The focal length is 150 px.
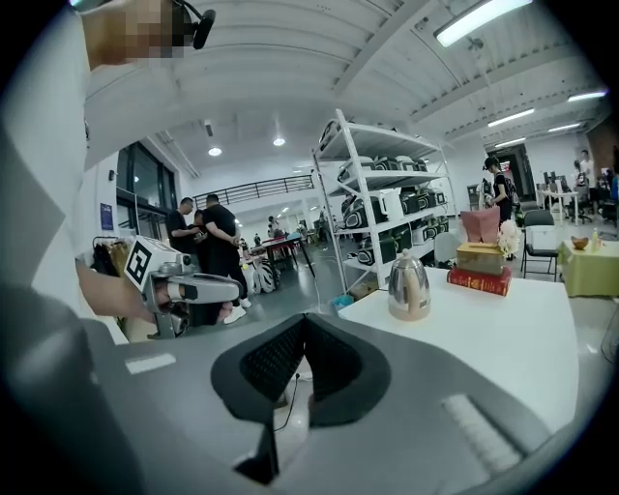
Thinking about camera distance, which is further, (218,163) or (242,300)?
(218,163)

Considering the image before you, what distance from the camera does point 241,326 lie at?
140.4 centimetres

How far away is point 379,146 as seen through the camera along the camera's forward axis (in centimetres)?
138.0

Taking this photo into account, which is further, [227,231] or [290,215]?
[290,215]

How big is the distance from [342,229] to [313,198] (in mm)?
6176

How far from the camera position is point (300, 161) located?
6.972 metres

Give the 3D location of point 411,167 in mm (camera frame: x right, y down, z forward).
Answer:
(1243, -881, 1414)

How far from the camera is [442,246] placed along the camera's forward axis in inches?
42.56

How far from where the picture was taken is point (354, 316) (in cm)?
54.2

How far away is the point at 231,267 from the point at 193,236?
78.4cm

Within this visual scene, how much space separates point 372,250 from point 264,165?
6.983m

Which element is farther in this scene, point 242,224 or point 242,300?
point 242,224

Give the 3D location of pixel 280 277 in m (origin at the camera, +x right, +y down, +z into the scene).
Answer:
(-0.548, 0.734, 2.871)

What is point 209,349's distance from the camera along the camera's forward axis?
1.064 meters

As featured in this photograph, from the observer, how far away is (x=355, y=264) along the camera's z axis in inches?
57.06

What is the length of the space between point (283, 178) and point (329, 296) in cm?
652.0

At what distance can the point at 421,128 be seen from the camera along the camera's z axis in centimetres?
216.7
